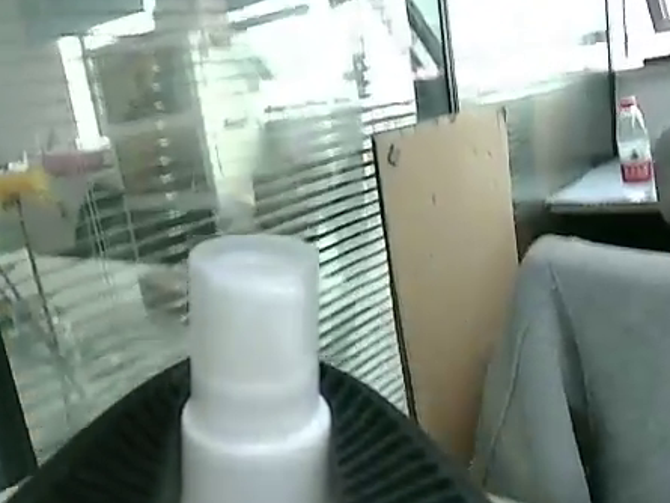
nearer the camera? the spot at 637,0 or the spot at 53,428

The spot at 53,428

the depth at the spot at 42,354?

71.1 cm

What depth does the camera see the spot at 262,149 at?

93.6 cm

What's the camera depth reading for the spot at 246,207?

92.1 cm

